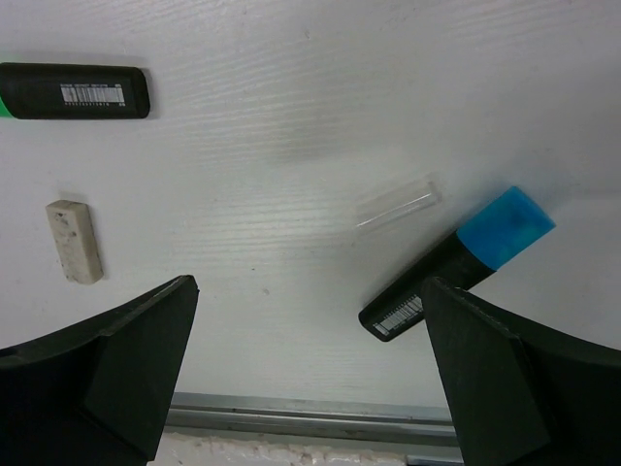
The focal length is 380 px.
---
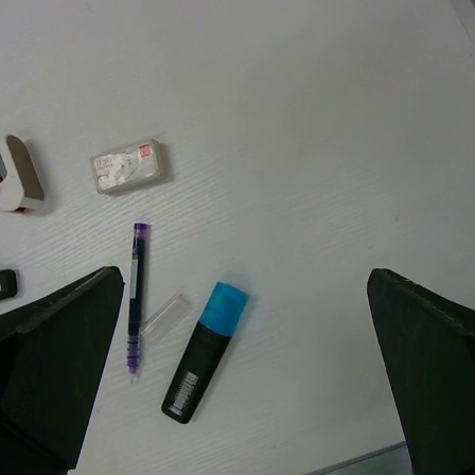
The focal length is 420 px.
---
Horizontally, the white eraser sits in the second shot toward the left.
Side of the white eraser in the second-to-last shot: left.
